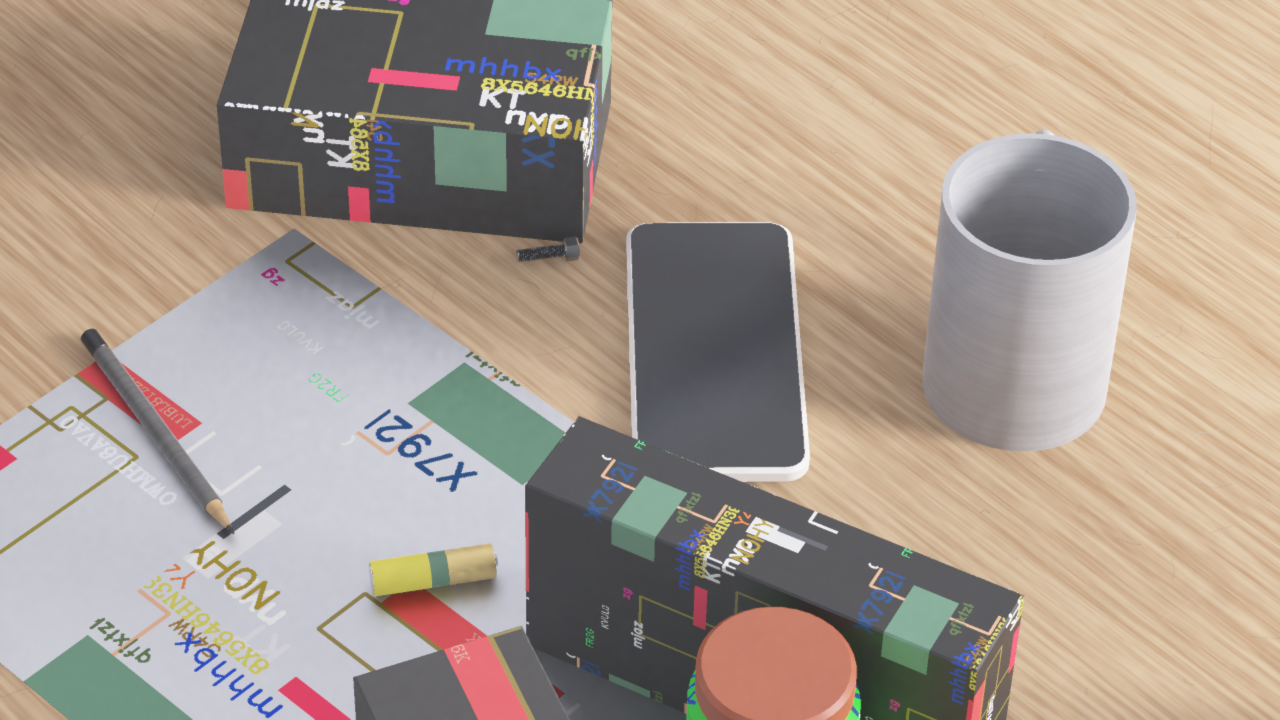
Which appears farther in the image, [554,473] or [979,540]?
[979,540]

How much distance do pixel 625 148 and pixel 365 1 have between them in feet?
0.45

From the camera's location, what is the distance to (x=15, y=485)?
4.719 feet

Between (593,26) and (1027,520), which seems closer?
(1027,520)

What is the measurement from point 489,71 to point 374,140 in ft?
0.20

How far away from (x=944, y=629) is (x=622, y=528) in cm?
12.7

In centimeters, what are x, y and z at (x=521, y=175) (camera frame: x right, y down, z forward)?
(-5.2, -8.1, 152.1)

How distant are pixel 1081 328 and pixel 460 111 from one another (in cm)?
29.1

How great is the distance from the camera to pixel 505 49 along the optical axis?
1543mm

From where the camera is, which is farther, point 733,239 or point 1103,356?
point 733,239

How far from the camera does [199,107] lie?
1607mm

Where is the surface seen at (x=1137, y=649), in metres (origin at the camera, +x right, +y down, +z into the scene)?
(0.198, 0.115, 1.387)

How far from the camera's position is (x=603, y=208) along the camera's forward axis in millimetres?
1563

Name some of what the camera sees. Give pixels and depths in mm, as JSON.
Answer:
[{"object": "battery", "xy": [433, 569], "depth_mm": 1393}, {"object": "phone", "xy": [717, 347], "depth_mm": 1490}]

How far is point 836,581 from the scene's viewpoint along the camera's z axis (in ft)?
4.21

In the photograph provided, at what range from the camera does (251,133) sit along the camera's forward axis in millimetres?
1524

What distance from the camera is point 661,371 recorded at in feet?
4.86

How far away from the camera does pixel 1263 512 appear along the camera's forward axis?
1440 mm
